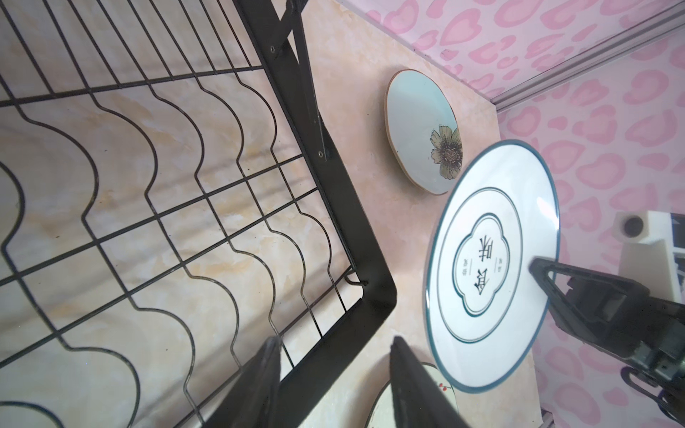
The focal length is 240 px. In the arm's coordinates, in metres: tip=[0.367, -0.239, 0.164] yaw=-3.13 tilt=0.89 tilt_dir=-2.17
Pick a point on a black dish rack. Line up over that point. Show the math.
Black dish rack: at (317, 370)
Going straight down, the gripper lands at: (239, 307)
Gap right in the image: about 0.066 m
Gap up in the image: about -0.055 m
Image right, in the arm's axes = (cos(yaw), sin(yaw)) = (cos(-3.13), sin(-3.13)) = (-1.000, -0.012)
Image up, in the arm's axes = (-sin(yaw), cos(yaw)) = (0.012, -1.000)
Move = gap right * image right + gap up * image up = 0.066 * (-1.000, -0.012) + (-0.055) * (0.012, -1.000) = (-0.067, 0.054) m
New position = tip + move = (0.367, -0.239) + (-0.067, 0.054) = (0.300, -0.185) m
Distance to move = sqrt((-0.067)^2 + 0.054^2) = 0.086 m
Lined up already (within 0.02 m)? 0.086 >= 0.02, so no
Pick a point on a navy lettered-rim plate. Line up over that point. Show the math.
Navy lettered-rim plate: at (498, 225)
Going straight down, the gripper lands at: (239, 307)
Gap right in the image: about 0.181 m
Gap up in the image: about 0.064 m
Image right, in the arm's axes = (cos(yaw), sin(yaw)) = (cos(-3.13), sin(-3.13)) = (-1.000, -0.012)
Image up, in the arm's axes = (-sin(yaw), cos(yaw)) = (0.012, -1.000)
Move = gap right * image right + gap up * image up = 0.181 * (-1.000, -0.012) + 0.064 * (0.012, -1.000) = (-0.180, -0.066) m
New position = tip + move = (0.367, -0.239) + (-0.180, -0.066) = (0.187, -0.305) m
Distance to move = sqrt((-0.180)^2 + (-0.066)^2) = 0.192 m
Lined up already (within 0.02 m)? 0.192 >= 0.02, so no
